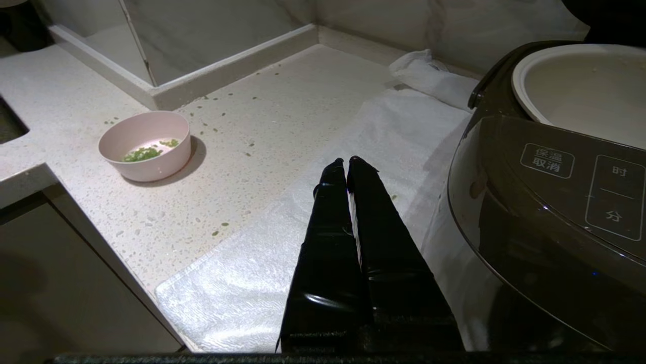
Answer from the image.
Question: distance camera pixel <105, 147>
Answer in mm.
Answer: About 444 mm

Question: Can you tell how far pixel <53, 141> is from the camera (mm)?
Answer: About 515 mm

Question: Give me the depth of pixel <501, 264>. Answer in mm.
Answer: About 160 mm

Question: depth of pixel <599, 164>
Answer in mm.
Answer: About 152 mm

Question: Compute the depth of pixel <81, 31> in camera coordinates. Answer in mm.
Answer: About 653 mm

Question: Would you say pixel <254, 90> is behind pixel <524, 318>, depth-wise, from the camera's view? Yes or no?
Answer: Yes

